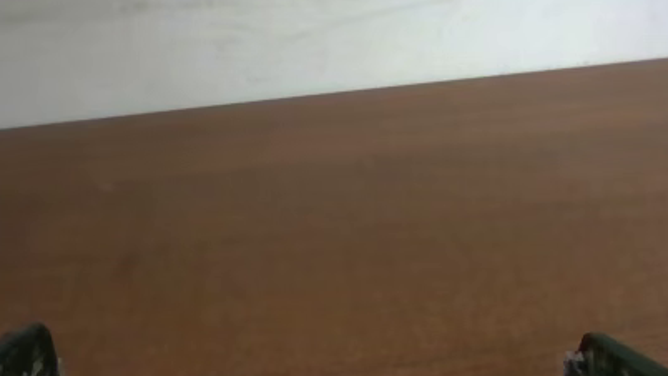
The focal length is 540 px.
Distance of the surface at (108, 213) from camera < 60 cm? Format: JSON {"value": true}
Tell me how far it is between the surface at (39, 200) and the surface at (108, 213). Report lengths in cm. No need to be exact. Format: JSON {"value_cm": 8}
I need to know: is the surface at (195, 222) over 20 cm from the camera? Format: JSON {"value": true}
Measure how far the surface at (532, 158) and the surface at (195, 222) are from each other. Report lengths in cm. No need to be exact. Format: JSON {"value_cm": 29}
how far away is the surface at (100, 57) from the surface at (336, 240)
Report lengths in cm. No need to be exact. Format: JSON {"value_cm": 37}
Which is further off, the surface at (532, 158) or the surface at (105, 62)? Format: JSON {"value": "surface at (105, 62)"}
How far off is the surface at (100, 57) from whoever took this picture? Report lengths in cm. No need to be exact. Format: JSON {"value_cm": 59}
